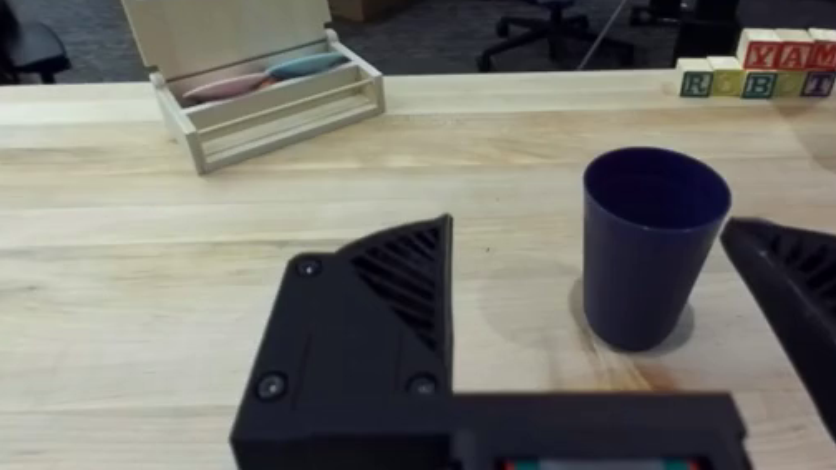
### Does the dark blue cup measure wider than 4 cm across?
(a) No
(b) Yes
(b) Yes

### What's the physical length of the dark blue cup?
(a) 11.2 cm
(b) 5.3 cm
(a) 11.2 cm

